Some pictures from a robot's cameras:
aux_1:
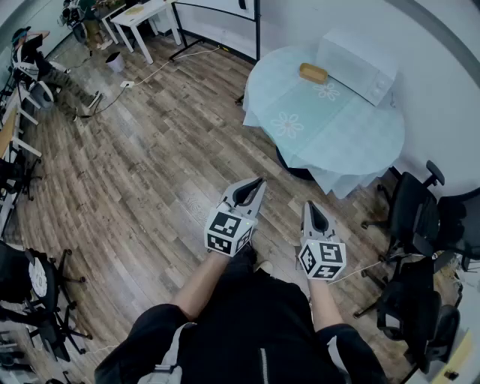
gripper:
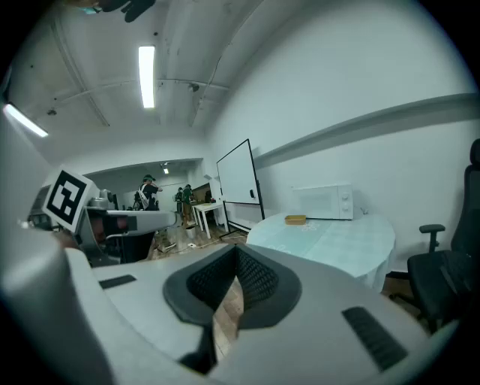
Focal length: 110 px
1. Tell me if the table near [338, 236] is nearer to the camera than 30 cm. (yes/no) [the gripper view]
No.
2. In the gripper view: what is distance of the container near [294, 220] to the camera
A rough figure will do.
Approx. 80 cm.
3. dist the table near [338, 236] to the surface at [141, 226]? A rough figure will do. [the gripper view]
Approx. 81 cm.
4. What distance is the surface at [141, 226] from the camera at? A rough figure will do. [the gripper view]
Approx. 12 cm.
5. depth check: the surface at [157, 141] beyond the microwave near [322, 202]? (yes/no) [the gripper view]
Yes.
